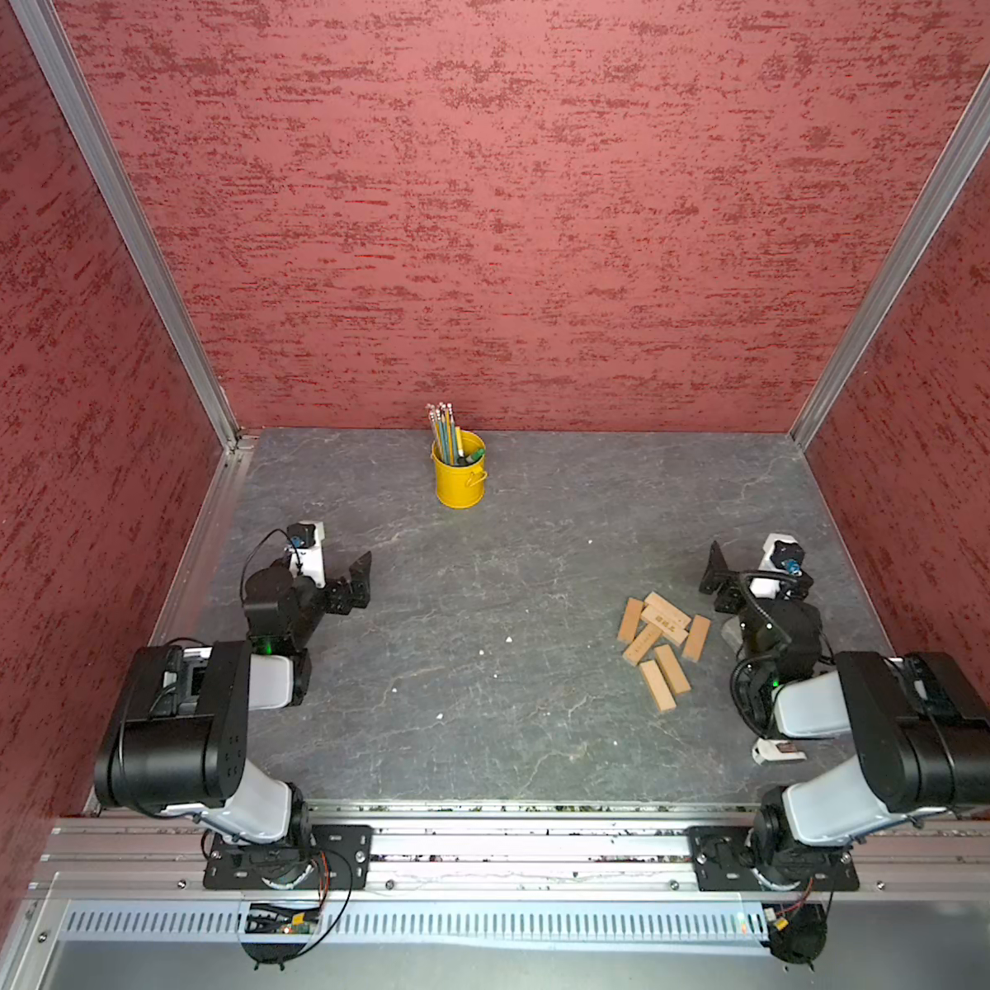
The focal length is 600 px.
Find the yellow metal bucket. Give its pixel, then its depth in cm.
(459, 485), 106.3 cm
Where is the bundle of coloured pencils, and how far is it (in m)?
(450, 443), 1.053 m
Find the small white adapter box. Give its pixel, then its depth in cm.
(765, 750), 82.3 cm
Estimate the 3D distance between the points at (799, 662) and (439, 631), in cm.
51.7
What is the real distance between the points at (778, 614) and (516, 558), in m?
0.451
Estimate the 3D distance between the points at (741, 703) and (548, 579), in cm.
37.6
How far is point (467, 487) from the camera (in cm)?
107.4
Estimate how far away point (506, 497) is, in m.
1.143
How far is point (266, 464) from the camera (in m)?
1.187
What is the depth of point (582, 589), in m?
1.012
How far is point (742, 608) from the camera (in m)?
0.814
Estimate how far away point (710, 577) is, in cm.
83.6
